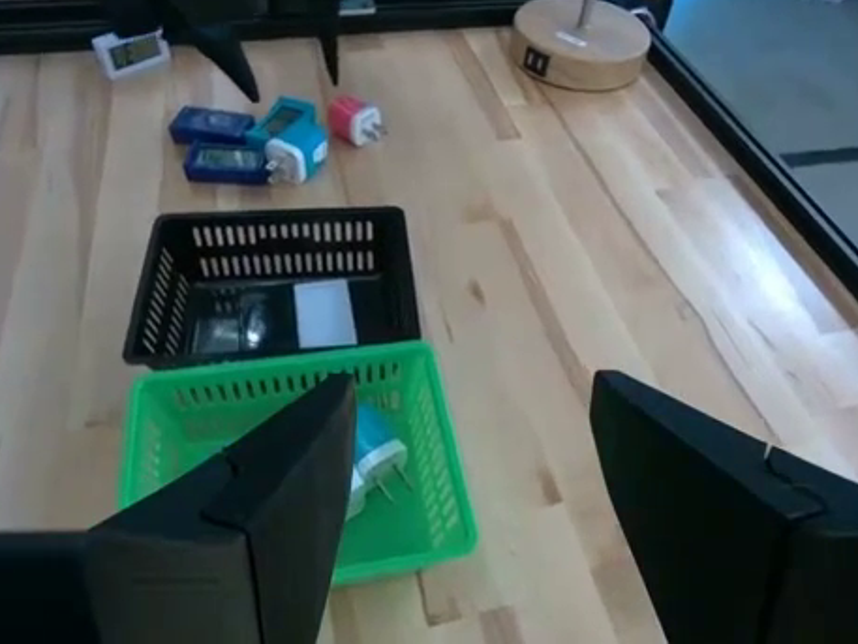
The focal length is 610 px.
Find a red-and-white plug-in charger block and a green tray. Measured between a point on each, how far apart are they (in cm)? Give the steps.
Red-and-white plug-in charger block: at (355, 119), depth ≈ 50.4 cm
Green tray: at (198, 406), depth ≈ 32.2 cm
Gap across the image ≈ 21.4 cm
Depth gap = 50.4 - 32.2 = 18.2 cm
Total distance = sqrt(gap across the image^2 + depth gap^2) = sqrt(21.4^2 + 18.2^2) = 28.1 cm
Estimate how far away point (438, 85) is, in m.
0.595
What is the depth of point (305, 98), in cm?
56.6
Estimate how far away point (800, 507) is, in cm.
6.1
